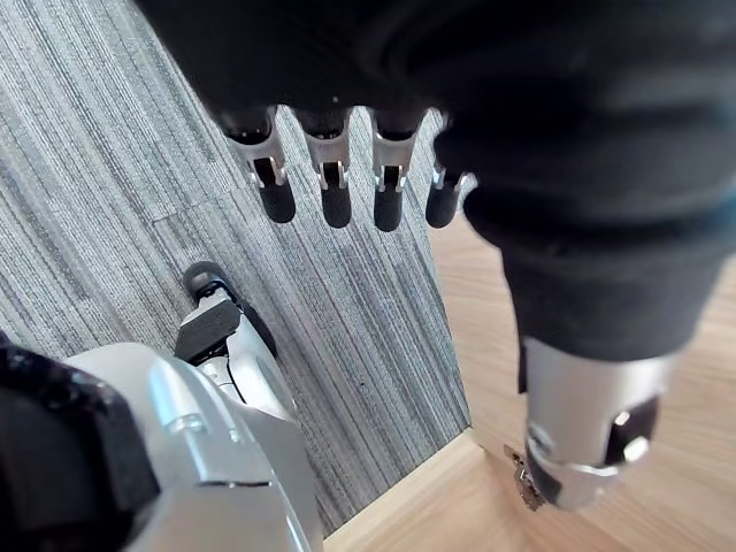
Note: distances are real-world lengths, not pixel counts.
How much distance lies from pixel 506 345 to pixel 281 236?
381 millimetres

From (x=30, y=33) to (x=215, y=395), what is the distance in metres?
0.627

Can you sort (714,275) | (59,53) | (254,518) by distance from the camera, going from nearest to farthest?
(714,275) → (254,518) → (59,53)

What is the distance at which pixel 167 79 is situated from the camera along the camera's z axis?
19.63 inches

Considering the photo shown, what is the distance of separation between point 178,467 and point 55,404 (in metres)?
0.032

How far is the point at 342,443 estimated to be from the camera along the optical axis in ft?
1.998

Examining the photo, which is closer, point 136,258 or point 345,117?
point 345,117

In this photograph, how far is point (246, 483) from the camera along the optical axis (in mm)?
110

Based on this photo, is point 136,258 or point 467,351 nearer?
point 136,258

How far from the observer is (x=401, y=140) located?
0.437ft

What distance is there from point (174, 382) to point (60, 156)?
21.29 inches

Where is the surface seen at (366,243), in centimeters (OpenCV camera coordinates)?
(-2.3, -7.5, 61.5)

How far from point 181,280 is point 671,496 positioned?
633 millimetres

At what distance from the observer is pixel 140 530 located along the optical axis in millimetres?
72

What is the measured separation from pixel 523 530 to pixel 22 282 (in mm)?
868

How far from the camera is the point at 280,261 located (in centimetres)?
56.3

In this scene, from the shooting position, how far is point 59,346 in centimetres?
46.4

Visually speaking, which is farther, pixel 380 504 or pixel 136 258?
pixel 380 504

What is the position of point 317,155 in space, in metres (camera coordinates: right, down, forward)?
(-0.025, -0.053, 0.142)

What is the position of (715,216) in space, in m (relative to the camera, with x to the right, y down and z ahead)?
(0.038, -0.008, 0.039)

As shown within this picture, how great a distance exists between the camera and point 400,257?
0.639 meters

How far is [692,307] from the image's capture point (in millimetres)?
46

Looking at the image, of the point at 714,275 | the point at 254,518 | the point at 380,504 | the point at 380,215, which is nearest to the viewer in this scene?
the point at 714,275
